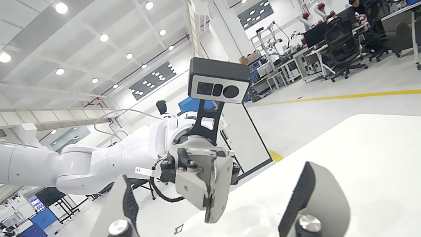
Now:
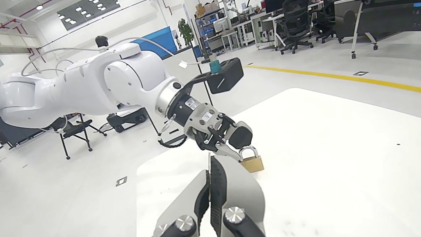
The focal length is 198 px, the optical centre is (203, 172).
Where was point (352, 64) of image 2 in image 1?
[420, 75]
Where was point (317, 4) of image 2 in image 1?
[362, 26]
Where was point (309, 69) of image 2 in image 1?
[370, 90]
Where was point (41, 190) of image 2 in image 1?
out of view
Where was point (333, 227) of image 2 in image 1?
out of view
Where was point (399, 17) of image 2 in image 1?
out of view
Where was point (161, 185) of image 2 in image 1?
out of view
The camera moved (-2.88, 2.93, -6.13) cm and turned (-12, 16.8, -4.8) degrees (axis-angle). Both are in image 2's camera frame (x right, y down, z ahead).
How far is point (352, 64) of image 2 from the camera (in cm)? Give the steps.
In image 1: (420, 75)
Lens distortion: too large to triangulate
Depth ≈ 239.9 cm
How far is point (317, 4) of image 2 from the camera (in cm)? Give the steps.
In image 1: (362, 26)
Lens distortion: too large to triangulate
Depth ≈ 314.4 cm
